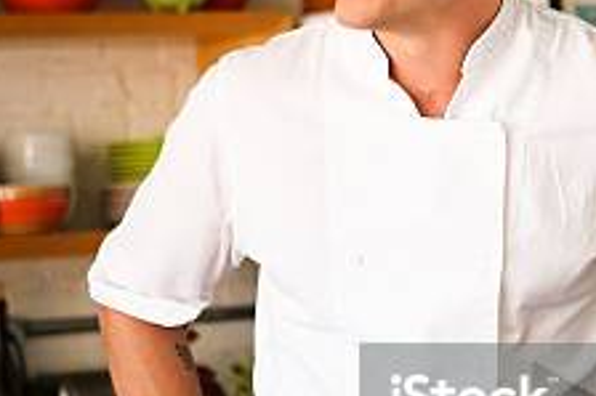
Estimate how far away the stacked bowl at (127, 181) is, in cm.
435.9
